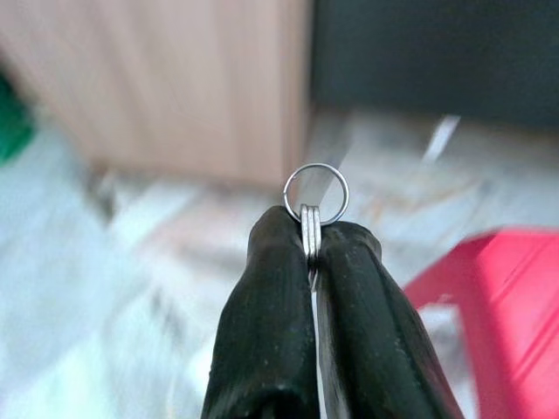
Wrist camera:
How distant is pixel (81, 388) from pixel (152, 173)? (Unit: m) Format: JSON -> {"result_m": 0.502}
Checking: how far is pixel (81, 388) from my camera right now? (Unit: m) Format: JSON -> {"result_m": 0.697}
What's the 3D distance pixel (5, 154) to pixel (352, 256)? (Unit: m) Format: JSON -> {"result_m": 1.247}
Tell me the distance from the viewpoint to pixel (352, 256). (Unit: m) Format: JSON -> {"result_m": 0.072}
Farther one, pixel (120, 18) or pixel (152, 173)? Format: JSON -> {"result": "pixel (152, 173)"}
